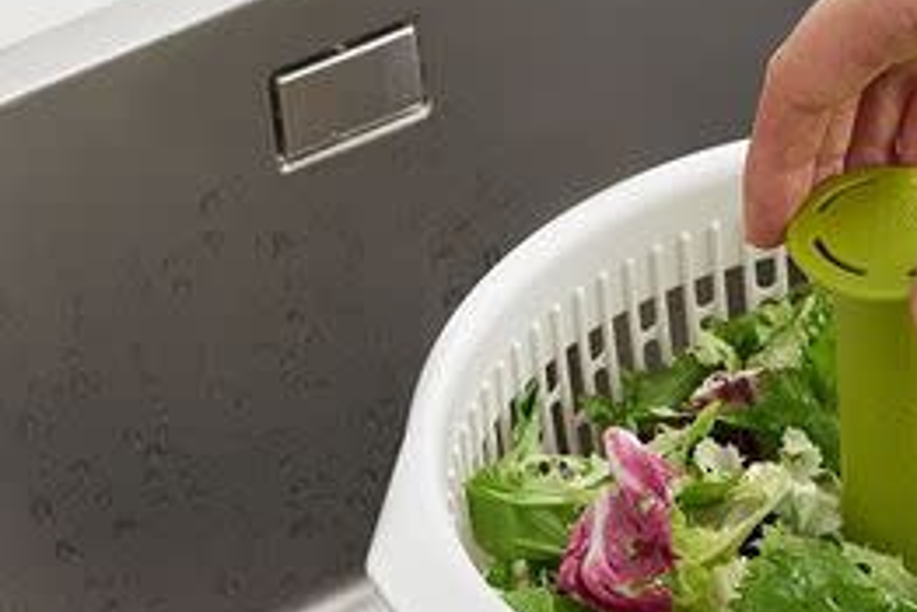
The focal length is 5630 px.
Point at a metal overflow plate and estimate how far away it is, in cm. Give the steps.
Pixel: (348, 96)
Endpoints: (274, 138), (418, 57)
Size in the image = √((418 − 274)² + (138 − 57)²) = 165 px
Real size ≈ 4.5 cm
Distance = focal length × real size ÷ size in the image = 5630 × 4.5 ÷ 165 = 153.5 cm
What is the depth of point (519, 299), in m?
1.436
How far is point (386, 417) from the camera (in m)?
1.594
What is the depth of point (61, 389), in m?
1.519
